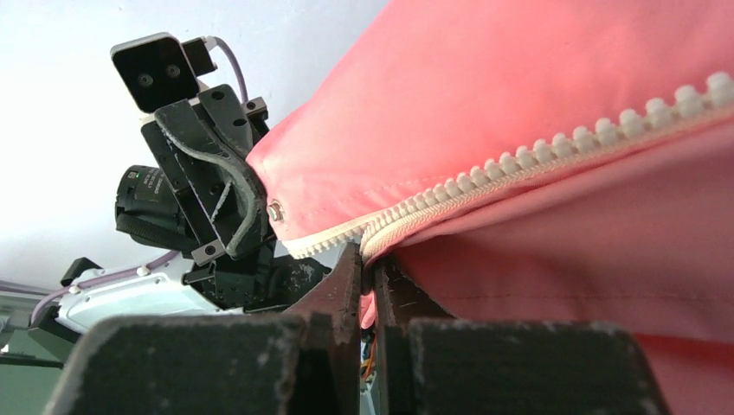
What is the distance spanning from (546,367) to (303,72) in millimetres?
676

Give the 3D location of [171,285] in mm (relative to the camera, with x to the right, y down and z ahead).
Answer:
(-193, 76, 360)

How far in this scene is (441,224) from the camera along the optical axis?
111mm

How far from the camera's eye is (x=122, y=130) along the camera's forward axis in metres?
0.620

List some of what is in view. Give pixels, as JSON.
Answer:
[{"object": "white zipper teeth", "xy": [542, 152]}]

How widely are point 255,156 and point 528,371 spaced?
15.7cm

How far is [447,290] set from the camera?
13.8 cm

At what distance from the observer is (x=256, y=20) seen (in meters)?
0.605

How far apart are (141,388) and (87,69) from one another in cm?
73.5

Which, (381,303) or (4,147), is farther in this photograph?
(4,147)

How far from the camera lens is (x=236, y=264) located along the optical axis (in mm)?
330

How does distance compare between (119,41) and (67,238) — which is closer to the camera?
(119,41)

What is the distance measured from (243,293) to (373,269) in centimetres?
26.2

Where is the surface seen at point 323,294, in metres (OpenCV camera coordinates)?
(-0.012, 0.022, 0.094)

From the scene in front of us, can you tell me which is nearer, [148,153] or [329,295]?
[329,295]

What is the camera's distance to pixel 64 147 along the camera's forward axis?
0.613 metres

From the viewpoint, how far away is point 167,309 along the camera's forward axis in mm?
383

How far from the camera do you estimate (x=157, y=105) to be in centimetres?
25.3
